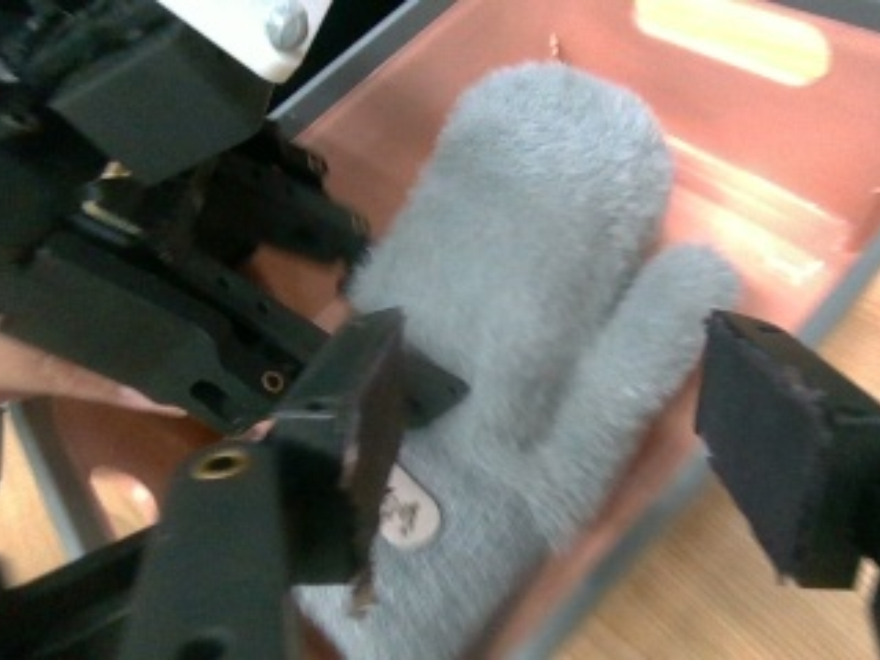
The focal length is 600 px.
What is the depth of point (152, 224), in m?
0.13
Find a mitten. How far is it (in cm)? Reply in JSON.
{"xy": [532, 235], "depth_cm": 18.3}
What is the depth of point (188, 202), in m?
0.13
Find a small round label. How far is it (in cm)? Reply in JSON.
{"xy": [405, 510], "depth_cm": 16.1}
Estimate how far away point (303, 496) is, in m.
0.07
